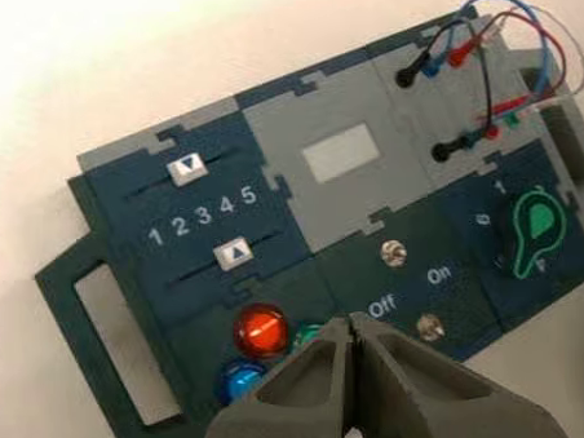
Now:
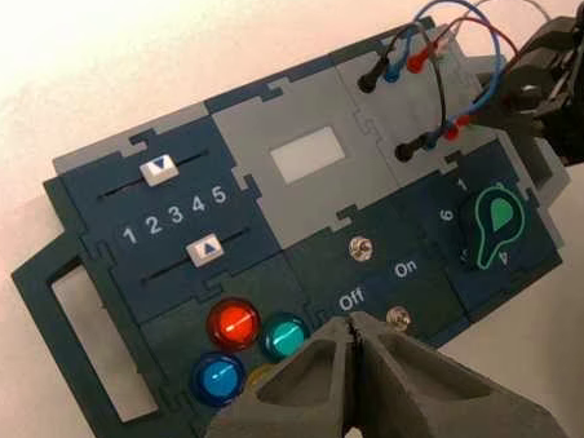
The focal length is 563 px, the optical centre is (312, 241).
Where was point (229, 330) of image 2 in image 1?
[255, 336]
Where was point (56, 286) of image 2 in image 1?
[80, 287]
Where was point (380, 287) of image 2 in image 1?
[412, 294]
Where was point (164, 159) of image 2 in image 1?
[193, 158]
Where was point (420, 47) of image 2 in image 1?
[463, 40]
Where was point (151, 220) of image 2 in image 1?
[178, 221]
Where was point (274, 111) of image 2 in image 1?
[308, 107]
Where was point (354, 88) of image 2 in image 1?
[391, 83]
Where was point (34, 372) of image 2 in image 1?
[56, 368]
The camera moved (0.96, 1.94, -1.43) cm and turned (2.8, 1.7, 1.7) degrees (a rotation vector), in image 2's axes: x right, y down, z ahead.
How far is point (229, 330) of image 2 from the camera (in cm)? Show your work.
In image 1: (255, 336)
Lens distortion: small
Without the rotation = (255, 336) rotated by (-2.8, -1.7, -1.7) degrees = (241, 367)
Parallax in y = 367 - 330 = 37 px
Pixels from centre = 367 - 241 = 126 px
Depth = (focal length * move down - pixels from centre * move ahead) / parallax = (563 * 1.94 - 126 * (-1.43)) / 37 = (1092.22 - (-180.18)) / 37 = 1272.4 / 37 = 34.4 cm
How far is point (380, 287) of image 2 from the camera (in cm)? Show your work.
In image 1: (412, 294)
Lens distortion: small
Without the rotation = (412, 294) rotated by (-2.8, -1.7, -1.7) degrees = (397, 319)
Parallax in y = 319 - 287 = 32 px
Pixels from centre = 319 - 241 = 78 px
Depth = (focal length * move down - pixels from centre * move ahead) / parallax = (563 * 1.94 - 78 * (-1.43)) / 32 = (1092.22 - (-111.54)) / 32 = 1203.76 / 32 = 37.6 cm
